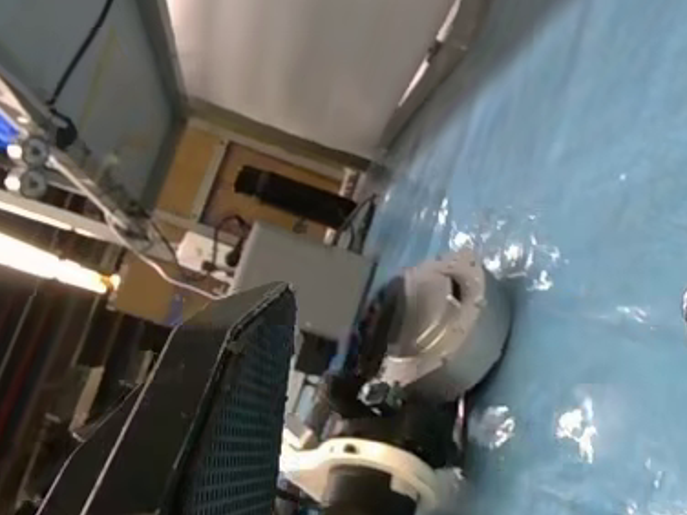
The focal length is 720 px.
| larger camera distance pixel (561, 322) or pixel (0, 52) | pixel (0, 52) |
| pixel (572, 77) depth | 43.0 cm |
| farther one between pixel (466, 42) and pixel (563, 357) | pixel (466, 42) |
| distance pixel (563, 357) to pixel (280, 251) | 62.2 cm |
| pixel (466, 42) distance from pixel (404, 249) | 26.7 cm |
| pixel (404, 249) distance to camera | 79.9 cm |
